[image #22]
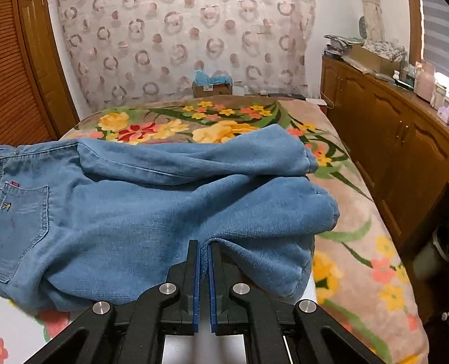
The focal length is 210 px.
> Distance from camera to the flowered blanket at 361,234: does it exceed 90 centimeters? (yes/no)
no
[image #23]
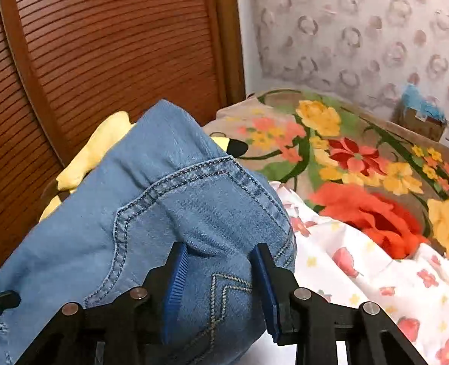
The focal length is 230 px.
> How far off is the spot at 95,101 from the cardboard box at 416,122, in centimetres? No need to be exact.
~148 centimeters
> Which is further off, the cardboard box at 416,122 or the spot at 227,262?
the cardboard box at 416,122
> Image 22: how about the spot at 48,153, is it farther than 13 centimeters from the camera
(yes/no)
yes
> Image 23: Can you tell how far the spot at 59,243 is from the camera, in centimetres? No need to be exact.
~12 centimeters
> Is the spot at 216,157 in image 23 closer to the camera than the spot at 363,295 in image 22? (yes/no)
yes
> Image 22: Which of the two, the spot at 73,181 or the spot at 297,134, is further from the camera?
the spot at 297,134
